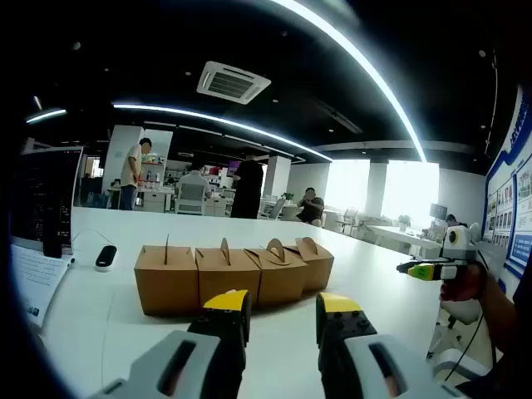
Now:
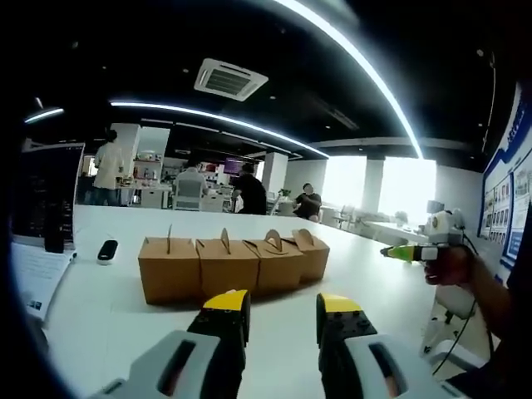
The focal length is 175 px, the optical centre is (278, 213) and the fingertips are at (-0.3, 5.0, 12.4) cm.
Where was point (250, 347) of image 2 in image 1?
[250, 350]
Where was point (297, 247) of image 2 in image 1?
[300, 256]
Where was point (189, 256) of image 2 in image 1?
[187, 267]
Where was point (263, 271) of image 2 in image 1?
[264, 283]
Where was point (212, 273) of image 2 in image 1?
[210, 285]
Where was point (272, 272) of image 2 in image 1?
[274, 283]
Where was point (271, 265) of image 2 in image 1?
[273, 277]
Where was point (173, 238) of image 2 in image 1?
[171, 247]
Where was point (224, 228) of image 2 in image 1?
[224, 237]
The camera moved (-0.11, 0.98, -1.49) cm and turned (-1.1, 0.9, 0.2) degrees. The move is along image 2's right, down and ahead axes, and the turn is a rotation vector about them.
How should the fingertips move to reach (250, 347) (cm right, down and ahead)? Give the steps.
Same point in image 1: (250, 350)
Lens distortion: too large to triangulate
Estimated depth ≈ 17.6 cm
Right of the camera ≈ -3.6 cm
Down from the camera ≈ 17.3 cm
Offset = (right, down, depth) − fingertips = (-3.6, 17.3, 17.6) − (-0.3, 5.0, 12.4) = (-3.3, 12.3, 5.2) cm
Between the fingers? no
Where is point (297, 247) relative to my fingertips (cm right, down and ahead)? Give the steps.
Same point in image 1: (300, 256)
Lens distortion: small
Corrected for the turn = (300, 256) rotated by (1.1, -0.9, -0.2) degrees = (297, 252)
Shift in y = 252 − 247 = 5 px, too small to triangulate
Estimated depth ≈ 36.5 cm
Right of the camera = (x − centre x) × depth ÷ focal length = (297 − 278) × 36.5 ÷ 175 = 4.0 cm
Down from the camera = (y − centre y) × depth ÷ focal length = (247 − 213) × 36.5 ÷ 175 = 7.1 cm
Offset = (right, down, depth) − fingertips = (4.0, 7.1, 36.5) − (-0.3, 5.0, 12.4) = (4.3, 2.1, 24.1) cm
Between the fingers? no
